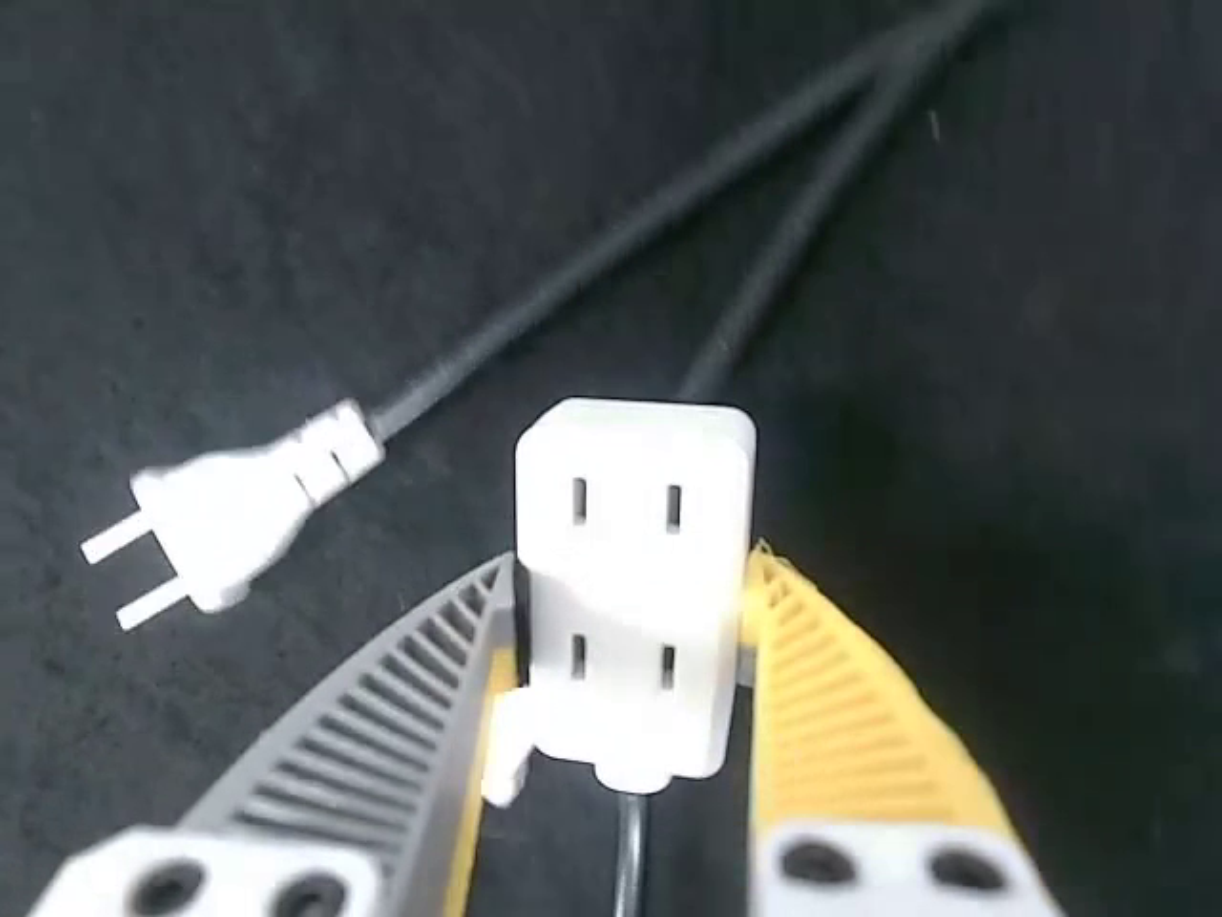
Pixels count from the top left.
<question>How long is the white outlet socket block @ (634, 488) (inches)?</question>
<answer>2.2 inches, roughly.</answer>
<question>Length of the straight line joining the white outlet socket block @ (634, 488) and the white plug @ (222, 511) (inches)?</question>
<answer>The distance is about 3.2 inches.</answer>
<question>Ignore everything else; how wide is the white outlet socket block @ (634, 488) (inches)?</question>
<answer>I'd estimate 1.1 inches.</answer>
